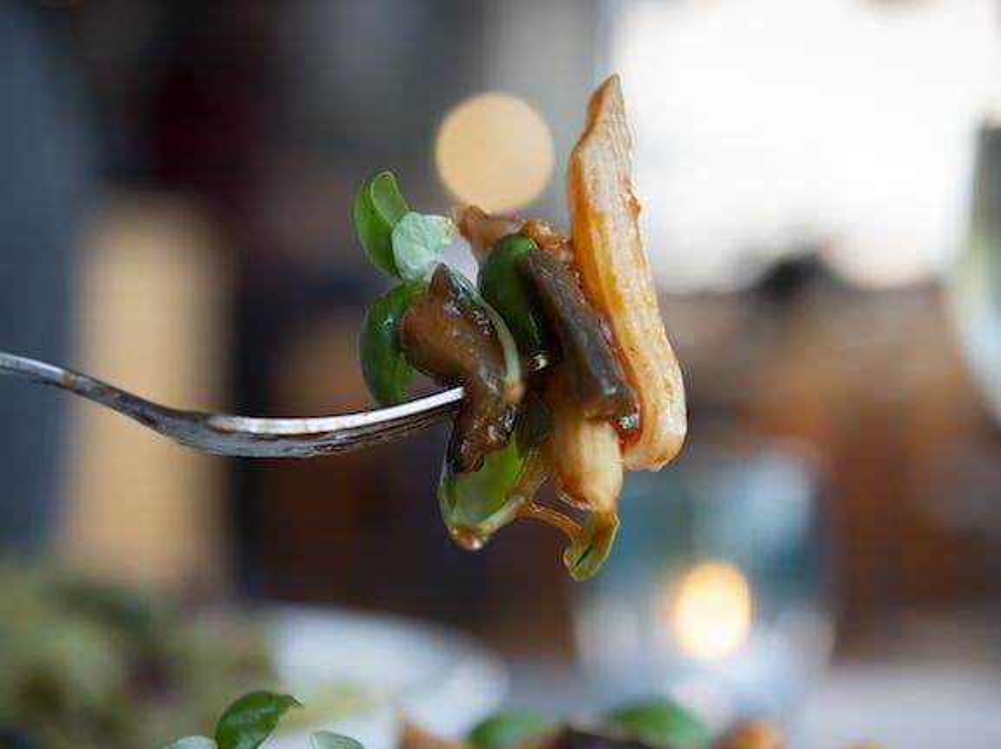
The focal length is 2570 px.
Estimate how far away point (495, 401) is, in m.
0.377
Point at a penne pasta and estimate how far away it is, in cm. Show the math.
Location: (625, 278)
Edge pixels: (594, 94), (660, 465)
Apparent span = √((660 - 594)² + (465 - 94)²) = 377 px
Actual span ≈ 5.7 cm
Depth = focal length × actual span / apparent span = 2570 × 5.7 / 377 = 38.9 cm
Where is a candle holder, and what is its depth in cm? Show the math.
Location: (713, 586)
Edge pixels: (651, 694), (790, 448)
Apparent span = √((790 - 651)² + (694 - 448)²) = 283 px
Actual span ≈ 7.4 cm
Depth = focal length × actual span / apparent span = 2570 × 7.4 / 283 = 67.2 cm
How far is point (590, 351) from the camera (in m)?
0.378
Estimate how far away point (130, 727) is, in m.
0.597
